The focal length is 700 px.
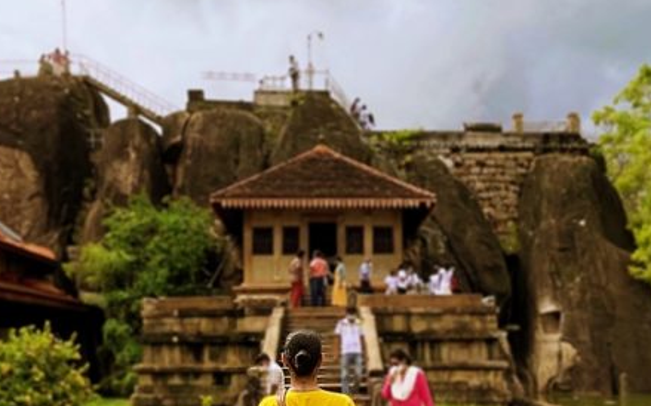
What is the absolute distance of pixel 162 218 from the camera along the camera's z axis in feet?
77.4

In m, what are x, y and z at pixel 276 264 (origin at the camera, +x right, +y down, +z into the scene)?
(-1.43, 1.89, 20.85)

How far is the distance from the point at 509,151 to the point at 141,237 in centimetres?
1643

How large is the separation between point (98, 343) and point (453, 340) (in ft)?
38.8

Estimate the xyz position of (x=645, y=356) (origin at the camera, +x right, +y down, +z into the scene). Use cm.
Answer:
(1124, 537, 2363)

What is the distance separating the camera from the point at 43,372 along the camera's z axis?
11687 millimetres

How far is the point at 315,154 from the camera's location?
22079mm

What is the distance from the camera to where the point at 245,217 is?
69.2 ft

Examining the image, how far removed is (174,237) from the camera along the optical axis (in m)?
23.1

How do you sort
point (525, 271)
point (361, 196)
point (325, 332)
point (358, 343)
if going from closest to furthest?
point (358, 343), point (325, 332), point (361, 196), point (525, 271)

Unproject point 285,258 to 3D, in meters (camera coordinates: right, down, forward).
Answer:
(-1.17, 1.72, 20.90)

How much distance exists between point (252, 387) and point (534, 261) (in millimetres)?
17622

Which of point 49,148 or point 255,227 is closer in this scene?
point 255,227

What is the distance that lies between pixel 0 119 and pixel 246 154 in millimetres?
9345

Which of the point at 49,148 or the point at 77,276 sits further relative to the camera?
the point at 49,148

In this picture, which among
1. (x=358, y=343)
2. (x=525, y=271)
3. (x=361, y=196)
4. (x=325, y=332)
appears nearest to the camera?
(x=358, y=343)

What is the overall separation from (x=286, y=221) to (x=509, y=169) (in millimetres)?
13437

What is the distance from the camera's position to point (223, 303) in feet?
56.6

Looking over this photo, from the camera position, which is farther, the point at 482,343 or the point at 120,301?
the point at 120,301

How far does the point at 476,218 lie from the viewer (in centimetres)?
2769

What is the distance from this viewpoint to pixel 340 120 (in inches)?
1130

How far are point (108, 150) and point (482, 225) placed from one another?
14964 mm

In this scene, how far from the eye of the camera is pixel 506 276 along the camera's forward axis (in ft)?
87.7
